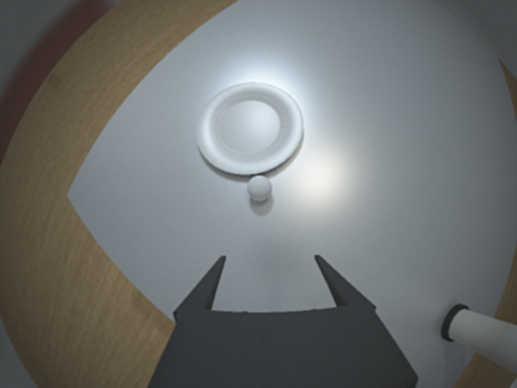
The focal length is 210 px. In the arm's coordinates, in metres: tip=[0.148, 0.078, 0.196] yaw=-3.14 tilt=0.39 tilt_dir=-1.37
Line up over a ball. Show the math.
Ball: pixel (260, 188)
Where the gripper would land: (273, 248)
Offset right in the picture ≈ -0.019 m
Offset up in the picture ≈ 0.090 m
Picture right, in the arm's axes = (cos(yaw), sin(yaw)) = (cos(-3.14), sin(-3.14)) = (-1.000, -0.002)
Picture up, in the arm's axes = (-sin(yaw), cos(yaw)) = (0.002, -1.000)
Move = offset right · picture right + offset up · picture up = -0.019 · (-1.000, -0.002) + 0.090 · (0.002, -1.000) = (0.019, -0.090) m
Goal = tip + move = (0.148, 0.078) + (0.019, -0.090) = (0.167, -0.012) m
Length of the move = √(0.019² + (-0.090)²) = 0.092 m
Already lined up (within 0.02 m)? 0.092 ≥ 0.02, so no
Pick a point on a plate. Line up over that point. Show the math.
Plate: pixel (249, 127)
Where the gripper would land: (273, 248)
Offset right in the picture ≈ -0.041 m
Offset up in the picture ≈ 0.215 m
Picture right, in the arm's axes = (cos(yaw), sin(yaw)) = (cos(-3.14), sin(-3.14)) = (-1.000, -0.002)
Picture up, in the arm's axes = (-sin(yaw), cos(yaw)) = (0.002, -1.000)
Move = offset right · picture right + offset up · picture up = -0.041 · (-1.000, -0.002) + 0.215 · (0.002, -1.000) = (0.041, -0.215) m
Goal = tip + move = (0.148, 0.078) + (0.041, -0.215) = (0.189, -0.137) m
Length of the move = √(0.041² + (-0.215)²) = 0.219 m
Already lined up (within 0.02 m)? 0.219 ≥ 0.02, so no
